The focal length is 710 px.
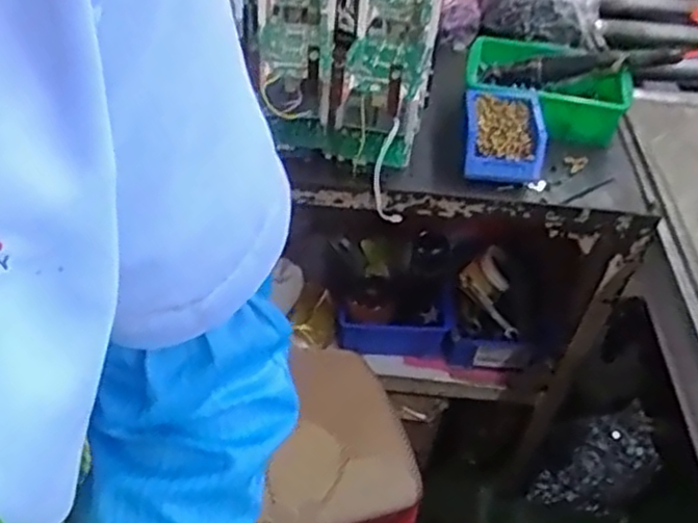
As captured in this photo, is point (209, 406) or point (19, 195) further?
point (209, 406)

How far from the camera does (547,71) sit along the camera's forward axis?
4.214 feet

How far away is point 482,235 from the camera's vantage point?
1449 mm

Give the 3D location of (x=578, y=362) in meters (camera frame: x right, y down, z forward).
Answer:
(0.400, 0.183, 1.272)

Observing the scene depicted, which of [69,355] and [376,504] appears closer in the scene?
[69,355]

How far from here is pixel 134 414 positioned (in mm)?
308

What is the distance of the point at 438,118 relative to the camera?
1159mm

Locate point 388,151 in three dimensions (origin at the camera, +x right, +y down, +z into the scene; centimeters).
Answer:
(5.1, -14.8, 102.9)

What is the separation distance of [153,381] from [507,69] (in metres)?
1.045

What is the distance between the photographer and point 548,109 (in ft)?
3.742

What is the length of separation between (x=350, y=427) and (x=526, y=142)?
0.467m

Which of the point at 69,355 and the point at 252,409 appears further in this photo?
the point at 252,409

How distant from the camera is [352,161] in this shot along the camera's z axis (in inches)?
40.62

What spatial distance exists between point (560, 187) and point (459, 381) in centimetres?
38.6

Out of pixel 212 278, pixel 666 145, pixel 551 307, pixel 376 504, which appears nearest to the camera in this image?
pixel 212 278

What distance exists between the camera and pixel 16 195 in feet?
0.539

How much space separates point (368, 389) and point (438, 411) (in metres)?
0.361

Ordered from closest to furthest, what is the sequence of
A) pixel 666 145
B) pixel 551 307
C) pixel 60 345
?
1. pixel 60 345
2. pixel 666 145
3. pixel 551 307

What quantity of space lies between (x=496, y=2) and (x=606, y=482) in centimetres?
94.6

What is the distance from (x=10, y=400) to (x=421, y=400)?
117.4cm

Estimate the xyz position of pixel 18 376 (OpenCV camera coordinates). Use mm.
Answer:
(-91, 32, 187)

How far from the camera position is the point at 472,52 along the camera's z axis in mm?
1278

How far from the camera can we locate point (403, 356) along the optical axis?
4.250 ft
